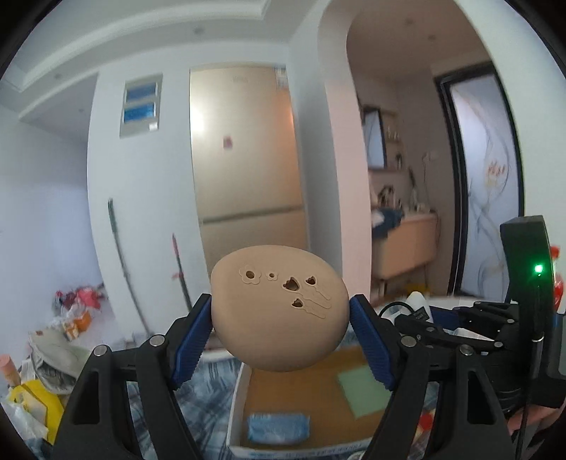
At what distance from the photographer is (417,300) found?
0.569 feet

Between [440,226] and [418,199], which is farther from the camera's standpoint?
[418,199]

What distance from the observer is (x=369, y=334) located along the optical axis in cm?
8.5

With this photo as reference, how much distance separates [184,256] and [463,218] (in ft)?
7.710

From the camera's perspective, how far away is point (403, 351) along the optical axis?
67 mm

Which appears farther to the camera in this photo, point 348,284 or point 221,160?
point 348,284

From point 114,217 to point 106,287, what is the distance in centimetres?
55.6

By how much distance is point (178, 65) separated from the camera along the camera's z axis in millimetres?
1143

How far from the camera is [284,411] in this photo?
9.76 inches

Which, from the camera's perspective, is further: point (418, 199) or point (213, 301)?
point (418, 199)

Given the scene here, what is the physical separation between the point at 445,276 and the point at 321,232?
54.16 inches

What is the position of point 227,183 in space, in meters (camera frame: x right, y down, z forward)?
(-0.253, -0.255, 0.960)

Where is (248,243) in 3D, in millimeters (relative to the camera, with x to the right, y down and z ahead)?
(-164, 23, 1034)

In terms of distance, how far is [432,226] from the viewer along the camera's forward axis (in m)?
1.508

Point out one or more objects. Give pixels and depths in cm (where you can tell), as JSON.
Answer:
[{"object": "blue cloth", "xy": [277, 427]}, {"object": "open cardboard box", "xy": [300, 400], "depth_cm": 26.9}, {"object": "green sheet", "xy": [364, 392], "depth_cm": 25.8}]

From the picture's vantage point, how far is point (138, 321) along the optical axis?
4.473ft

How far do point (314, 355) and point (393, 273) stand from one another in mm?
1619

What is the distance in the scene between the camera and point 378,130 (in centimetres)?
175.2
